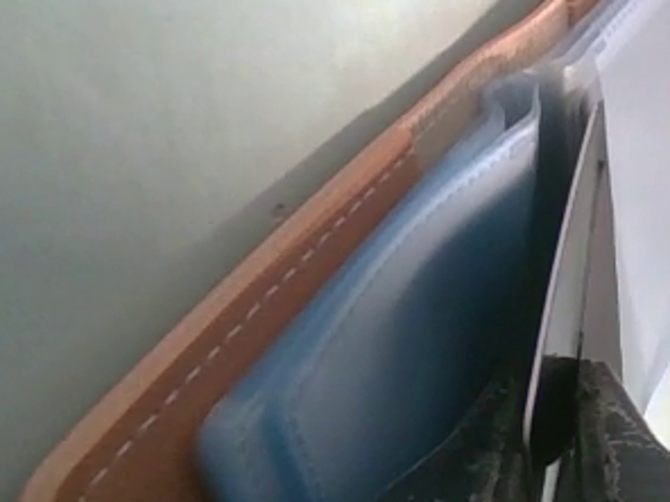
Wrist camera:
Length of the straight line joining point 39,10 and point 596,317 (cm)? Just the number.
9.7
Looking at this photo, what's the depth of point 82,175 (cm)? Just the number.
8.5
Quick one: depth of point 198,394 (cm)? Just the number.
9.3
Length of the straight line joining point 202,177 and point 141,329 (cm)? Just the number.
1.5
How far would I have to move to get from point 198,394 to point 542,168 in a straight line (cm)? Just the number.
5.9
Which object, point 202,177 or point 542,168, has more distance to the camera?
point 542,168
